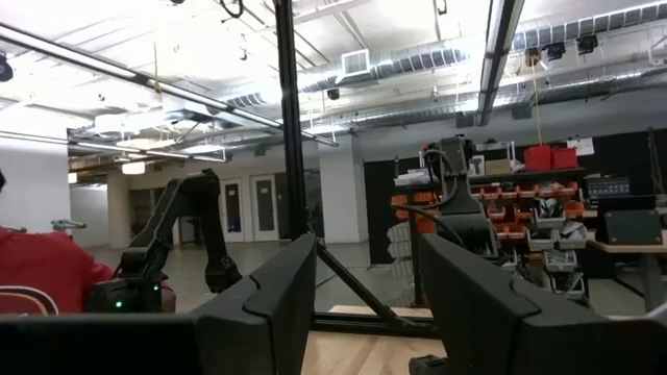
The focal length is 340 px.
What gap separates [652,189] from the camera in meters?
3.775

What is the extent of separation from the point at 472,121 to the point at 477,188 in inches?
130.36

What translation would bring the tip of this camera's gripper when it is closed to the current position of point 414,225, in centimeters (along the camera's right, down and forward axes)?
(63.2, 27.7, 260.8)

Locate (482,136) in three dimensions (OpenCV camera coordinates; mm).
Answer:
(2212, -785, 5021)

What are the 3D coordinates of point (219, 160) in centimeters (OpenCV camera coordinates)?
(-204.2, -49.8, 590.9)

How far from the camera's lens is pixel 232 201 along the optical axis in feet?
19.104

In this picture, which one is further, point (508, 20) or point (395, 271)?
point (395, 271)

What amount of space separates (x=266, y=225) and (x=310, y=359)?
511.0 cm

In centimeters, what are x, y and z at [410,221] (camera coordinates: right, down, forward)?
(61.9, 26.6, 276.5)

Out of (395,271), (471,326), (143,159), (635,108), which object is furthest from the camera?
(143,159)

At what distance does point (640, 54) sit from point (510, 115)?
1.503m

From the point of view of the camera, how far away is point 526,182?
2106 millimetres

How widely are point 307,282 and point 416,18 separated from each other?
3.829 metres

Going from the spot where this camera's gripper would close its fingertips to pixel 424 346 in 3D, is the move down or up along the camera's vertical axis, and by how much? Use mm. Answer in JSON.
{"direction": "down", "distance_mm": 302}

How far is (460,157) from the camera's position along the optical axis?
0.558 meters

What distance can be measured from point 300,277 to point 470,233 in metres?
0.407

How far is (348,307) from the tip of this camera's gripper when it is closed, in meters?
0.876

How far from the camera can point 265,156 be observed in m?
5.727

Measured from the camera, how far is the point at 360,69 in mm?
3900

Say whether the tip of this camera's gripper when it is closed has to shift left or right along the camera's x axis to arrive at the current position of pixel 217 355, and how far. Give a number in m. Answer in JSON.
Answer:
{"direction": "left", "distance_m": 0.024}

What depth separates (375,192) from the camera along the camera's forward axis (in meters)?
4.719

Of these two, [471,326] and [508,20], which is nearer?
[471,326]

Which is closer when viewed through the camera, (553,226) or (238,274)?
(238,274)

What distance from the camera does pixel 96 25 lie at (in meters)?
3.040

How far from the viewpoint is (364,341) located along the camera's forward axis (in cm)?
72.4

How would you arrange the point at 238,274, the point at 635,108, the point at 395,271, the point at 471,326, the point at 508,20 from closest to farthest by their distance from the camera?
the point at 471,326 < the point at 238,274 < the point at 508,20 < the point at 395,271 < the point at 635,108

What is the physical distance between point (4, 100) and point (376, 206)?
4617mm
